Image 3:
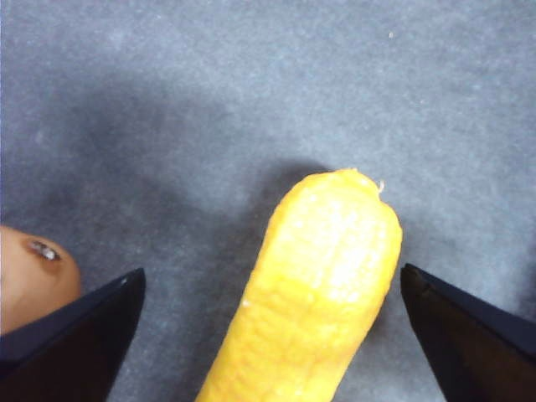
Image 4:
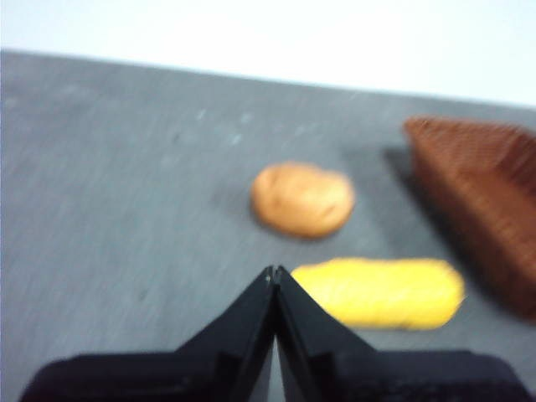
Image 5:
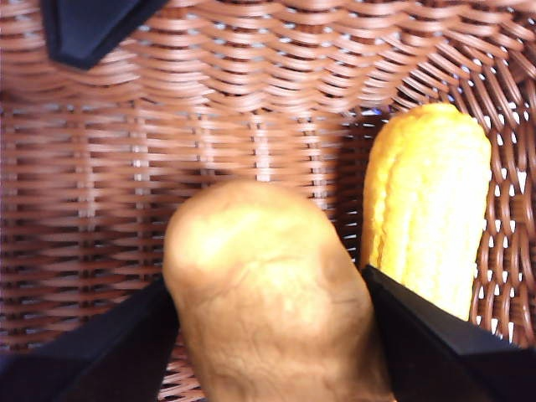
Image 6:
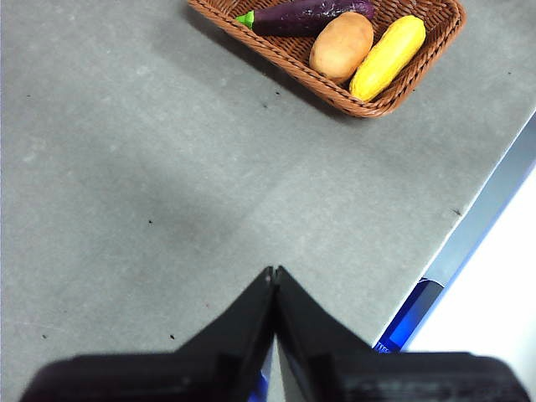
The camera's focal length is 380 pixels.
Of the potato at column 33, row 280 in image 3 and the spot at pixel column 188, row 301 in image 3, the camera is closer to the potato at column 33, row 280 in image 3.
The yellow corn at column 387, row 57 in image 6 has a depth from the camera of 17 inches.
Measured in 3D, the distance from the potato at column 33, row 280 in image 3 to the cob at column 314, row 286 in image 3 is 3 inches.
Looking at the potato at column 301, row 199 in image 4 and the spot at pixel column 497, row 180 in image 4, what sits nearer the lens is the potato at column 301, row 199 in image 4.
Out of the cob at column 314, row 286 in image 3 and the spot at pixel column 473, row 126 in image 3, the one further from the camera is the spot at pixel column 473, row 126 in image 3.
